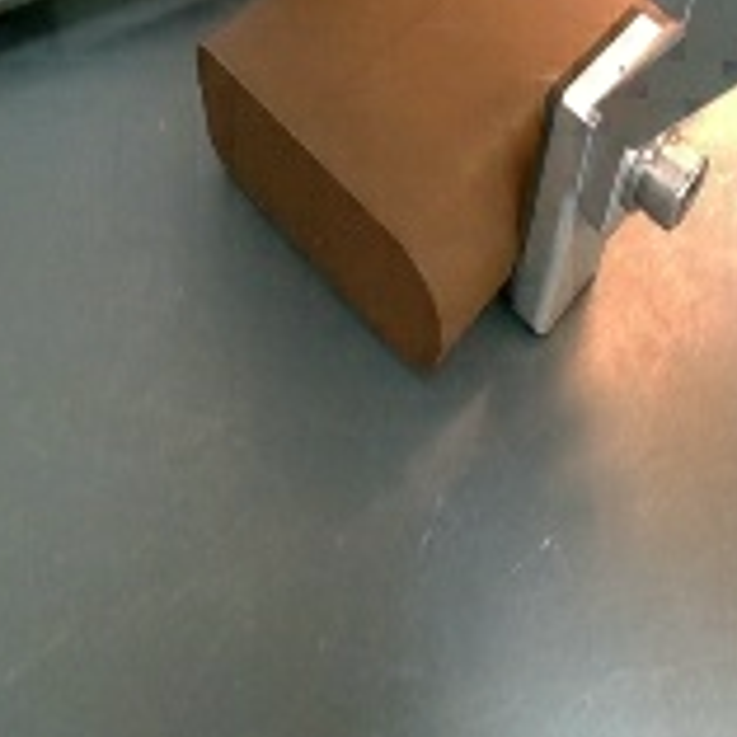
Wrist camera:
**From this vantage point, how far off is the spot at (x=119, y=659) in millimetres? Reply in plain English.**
Maybe 111 mm.

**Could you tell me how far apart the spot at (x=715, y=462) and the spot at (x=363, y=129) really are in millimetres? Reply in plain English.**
It comes to 74 mm.

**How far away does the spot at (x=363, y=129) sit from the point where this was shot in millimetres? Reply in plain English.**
That's 131 mm.

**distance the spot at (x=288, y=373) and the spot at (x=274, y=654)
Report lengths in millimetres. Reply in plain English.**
approx 37 mm

